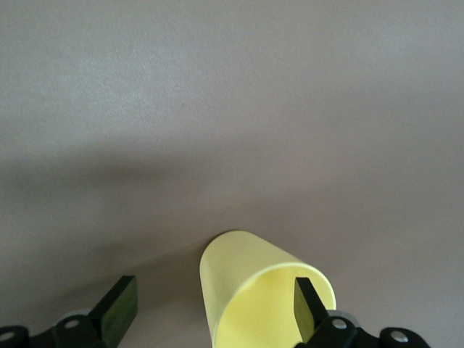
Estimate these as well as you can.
What tool-frame translation puts the tip on the yellow cup near (249, 275)?
2 cm to the right; 1 cm up; 1 cm back

